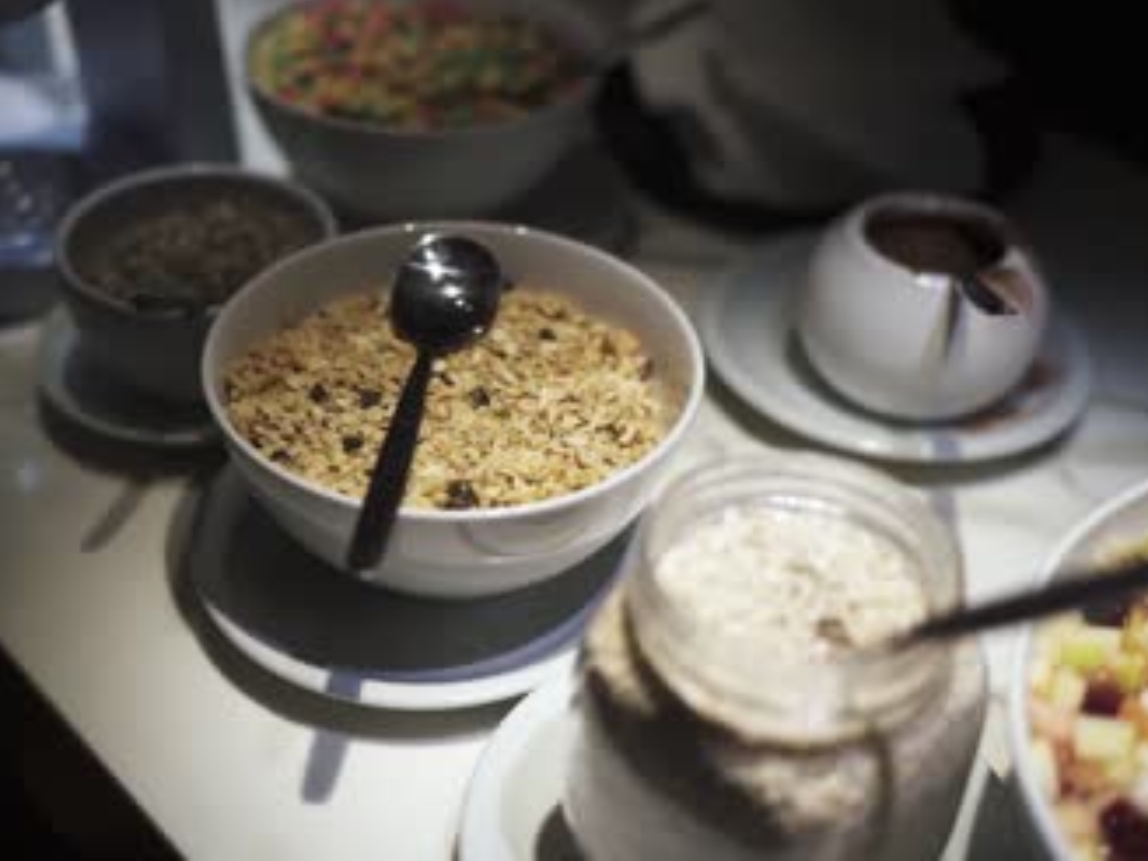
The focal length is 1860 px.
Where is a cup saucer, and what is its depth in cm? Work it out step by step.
Position in the image: (376, 617)
Endpoints: (187, 579), (575, 656)
Size in pixels = √((575 - 187)² + (656 - 579)²) = 396 px
True size ≈ 17.3 cm
Distance from the camera = focal length × true size / size in pixels = 1860 × 17.3 / 396 = 81.3 cm
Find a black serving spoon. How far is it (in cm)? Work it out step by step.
Position in the image: (435, 330)
Endpoints: (358, 572), (463, 239)
Size in pixels = √((463 - 358)² + (572 - 239)²) = 349 px
True size ≈ 15.6 cm
Distance from the camera = focal length × true size / size in pixels = 1860 × 15.6 / 349 = 83.1 cm
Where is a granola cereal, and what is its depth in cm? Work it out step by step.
Position in the image: (474, 400)
Endpoints: (225, 397), (670, 407)
Size in pixels = √((670 - 225)² + (407 - 397)²) = 445 px
True size ≈ 19.8 cm
Distance from the camera = focal length × true size / size in pixels = 1860 × 19.8 / 445 = 82.8 cm
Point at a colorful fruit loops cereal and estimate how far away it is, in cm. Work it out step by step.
Position in the image: (411, 61)
Endpoints: (253, 54), (582, 71)
Size in pixels = √((582 - 253)² + (71 - 54)²) = 329 px
True size ≈ 19.1 cm
Distance from the camera = focal length × true size / size in pixels = 1860 × 19.1 / 329 = 108.0 cm
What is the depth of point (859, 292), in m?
0.888
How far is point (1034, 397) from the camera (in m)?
0.929
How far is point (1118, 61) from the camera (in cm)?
115.6
